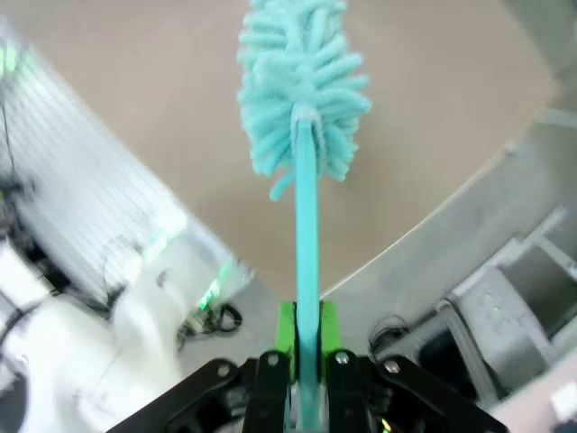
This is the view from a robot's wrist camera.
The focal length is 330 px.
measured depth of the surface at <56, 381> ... 11.6 in.
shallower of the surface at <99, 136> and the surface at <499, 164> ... The surface at <99, 136>.
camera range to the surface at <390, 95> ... 15.6 in.
